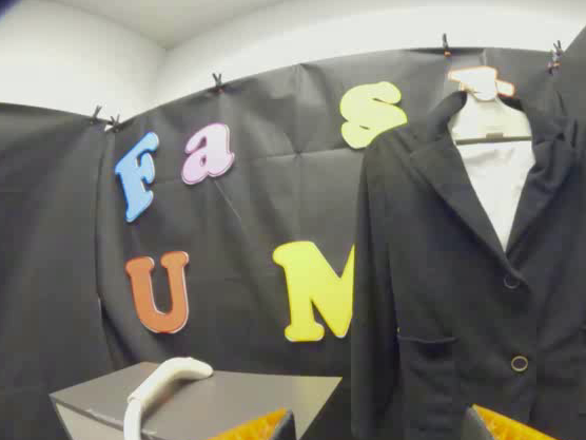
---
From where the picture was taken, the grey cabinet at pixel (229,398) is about 0.51 m away.
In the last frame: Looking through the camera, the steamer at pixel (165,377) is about 0.54 m away.
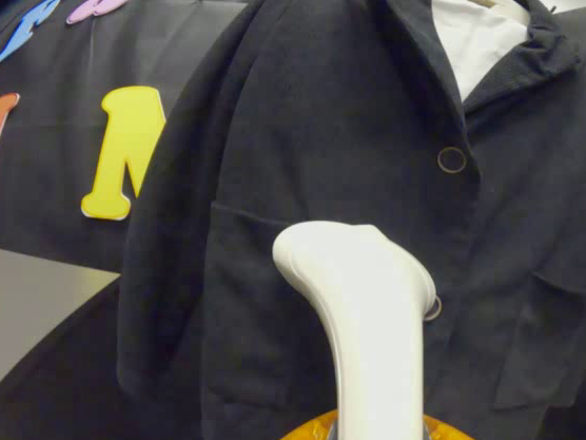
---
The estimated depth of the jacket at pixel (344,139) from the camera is 0.25 m.
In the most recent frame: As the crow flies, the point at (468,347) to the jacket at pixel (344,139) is 0.22 m.
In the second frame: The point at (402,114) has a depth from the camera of 0.24 m.
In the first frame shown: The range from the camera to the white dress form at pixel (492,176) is 0.42 m.
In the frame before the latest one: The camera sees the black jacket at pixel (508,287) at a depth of 0.36 m.
